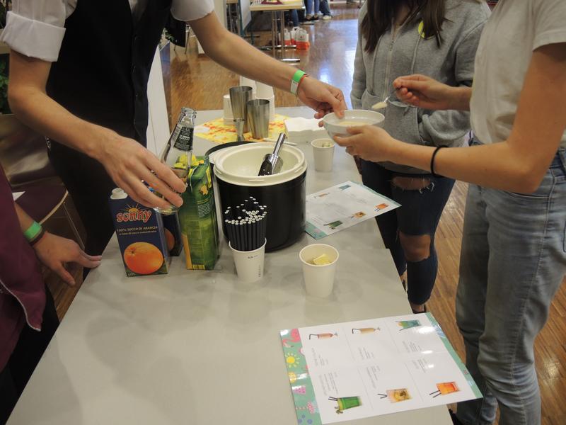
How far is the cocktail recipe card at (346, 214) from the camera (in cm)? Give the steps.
Edge pixels: (307, 233), (391, 199)
Actual span: about 25.8 cm
Span in pixels = sqrt((391 - 307)^2 + (233 - 199)^2) = 91 px
Focal length: about 460 px
Distance = focal length * actual span / span in pixels = 460 * 25.8 / 91 = 130.4 cm
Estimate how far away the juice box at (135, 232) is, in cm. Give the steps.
Edge pixels: (119, 188), (137, 276)
Actual span: about 20.0 cm
Span in pixels = sqrt((137 - 119)^2 + (276 - 188)^2) = 90 px
Distance = focal length * actual span / span in pixels = 460 * 20.0 / 90 = 102.2 cm
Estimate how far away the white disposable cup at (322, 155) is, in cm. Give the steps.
Edge pixels: (322, 138), (322, 172)
Actual span: about 11.2 cm
Span in pixels = 172 - 138 = 34 px
Distance = focal length * actual span / span in pixels = 460 * 11.2 / 34 = 151.5 cm
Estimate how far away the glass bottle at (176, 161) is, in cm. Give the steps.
Edge pixels: (182, 108), (172, 213)
Actual span: about 18.7 cm
Span in pixels = sqrt((182 - 172)^2 + (213 - 108)^2) = 105 px
Distance = focal length * actual span / span in pixels = 460 * 18.7 / 105 = 81.9 cm
